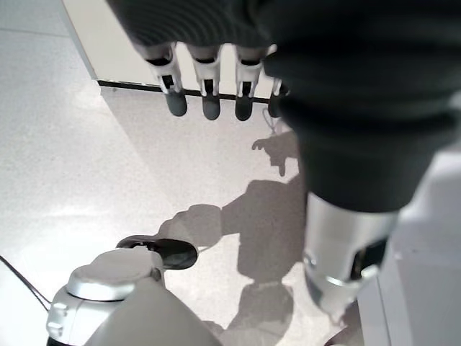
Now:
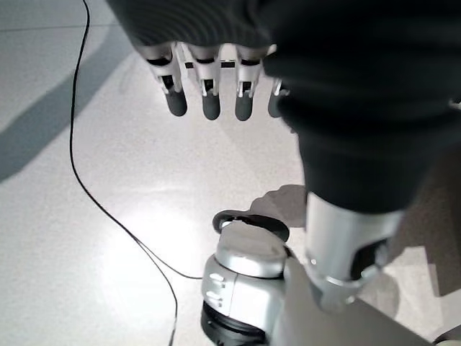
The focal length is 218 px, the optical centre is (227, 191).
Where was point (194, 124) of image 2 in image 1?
[103, 143]
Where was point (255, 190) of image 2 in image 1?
[166, 213]
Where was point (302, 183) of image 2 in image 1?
[212, 206]
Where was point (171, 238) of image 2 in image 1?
[64, 270]
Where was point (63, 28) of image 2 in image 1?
out of view
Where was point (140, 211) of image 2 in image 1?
[26, 240]
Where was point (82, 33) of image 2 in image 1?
out of view
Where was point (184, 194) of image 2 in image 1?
[84, 219]
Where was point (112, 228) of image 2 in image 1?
out of view
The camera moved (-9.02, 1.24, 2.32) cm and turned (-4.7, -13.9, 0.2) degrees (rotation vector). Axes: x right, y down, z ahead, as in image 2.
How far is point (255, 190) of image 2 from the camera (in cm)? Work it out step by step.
In image 1: (166, 213)
Lens distortion: small
With the camera's turn undone = (166, 213) rotated by (4.7, 13.9, -0.2) degrees = (221, 195)
Disparity in x = 221 - 255 = -34 px
Pixels from centre = 221 - 227 = -6 px
Depth = (focal length × move right - pixels from centre × move ahead) / disparity = (218 × (-9.02) - (-6) × 2.32) / (-34) = (-1966.36 - (-13.92)) / (-34) = -1952.44 / (-34) = 57.4 cm
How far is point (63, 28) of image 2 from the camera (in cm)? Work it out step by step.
In image 1: out of view, so can't triangulate
Depth ≈ 70.2 cm
